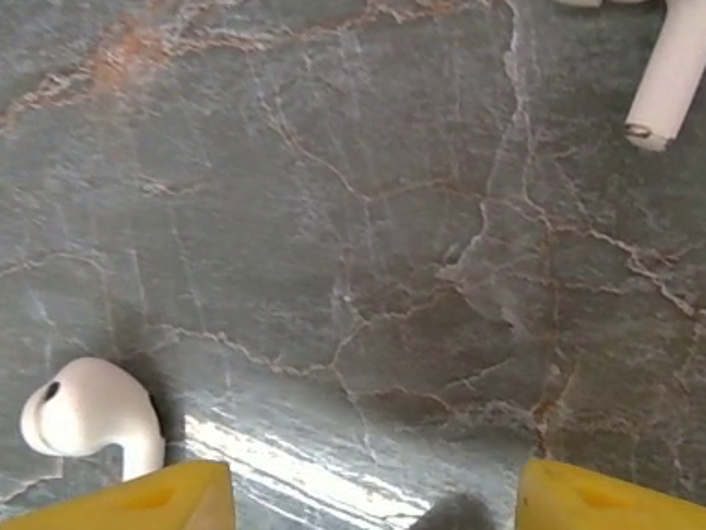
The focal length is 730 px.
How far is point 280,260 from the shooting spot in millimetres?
113

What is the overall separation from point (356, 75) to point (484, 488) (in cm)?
6.3

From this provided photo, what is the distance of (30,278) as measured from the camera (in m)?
0.13

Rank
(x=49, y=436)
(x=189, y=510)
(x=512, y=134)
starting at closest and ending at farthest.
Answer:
1. (x=189, y=510)
2. (x=512, y=134)
3. (x=49, y=436)

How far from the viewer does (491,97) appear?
0.320ft

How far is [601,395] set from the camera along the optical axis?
10.0cm

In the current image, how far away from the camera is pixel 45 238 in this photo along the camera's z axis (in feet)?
0.42

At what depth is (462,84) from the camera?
98mm

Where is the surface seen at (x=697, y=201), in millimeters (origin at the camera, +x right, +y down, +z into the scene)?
(44, -8, 91)

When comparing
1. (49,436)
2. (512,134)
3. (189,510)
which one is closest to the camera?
(189,510)

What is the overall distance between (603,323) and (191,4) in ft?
0.25

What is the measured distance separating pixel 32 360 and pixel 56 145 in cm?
3.9

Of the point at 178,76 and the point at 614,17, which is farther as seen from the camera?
the point at 178,76

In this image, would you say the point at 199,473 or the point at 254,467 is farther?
the point at 254,467

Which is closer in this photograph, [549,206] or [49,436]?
[549,206]

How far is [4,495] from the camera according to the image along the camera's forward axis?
141mm

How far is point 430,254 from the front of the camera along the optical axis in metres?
0.10

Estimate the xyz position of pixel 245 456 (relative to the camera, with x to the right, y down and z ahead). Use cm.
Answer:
(-1.8, 3.1, 12.1)

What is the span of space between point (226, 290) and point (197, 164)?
2.1cm

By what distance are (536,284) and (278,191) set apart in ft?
0.13

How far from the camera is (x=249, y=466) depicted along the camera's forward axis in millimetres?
121

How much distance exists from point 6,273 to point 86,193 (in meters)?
0.02

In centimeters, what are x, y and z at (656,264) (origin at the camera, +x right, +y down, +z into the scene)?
(4.0, 0.0, 9.4)
